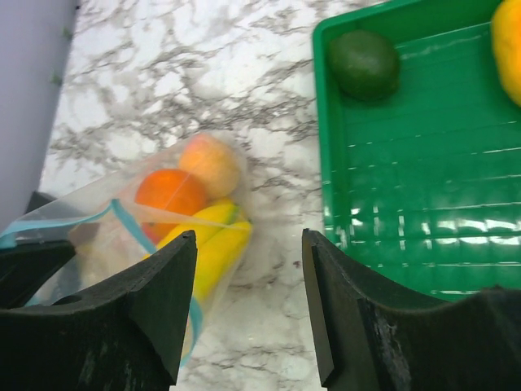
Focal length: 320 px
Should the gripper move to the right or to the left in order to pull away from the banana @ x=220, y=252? right
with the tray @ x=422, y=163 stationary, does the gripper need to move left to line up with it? nope
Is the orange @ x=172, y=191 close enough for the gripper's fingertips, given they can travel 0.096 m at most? nope
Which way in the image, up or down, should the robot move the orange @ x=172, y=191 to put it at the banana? down
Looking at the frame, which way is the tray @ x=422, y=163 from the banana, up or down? up
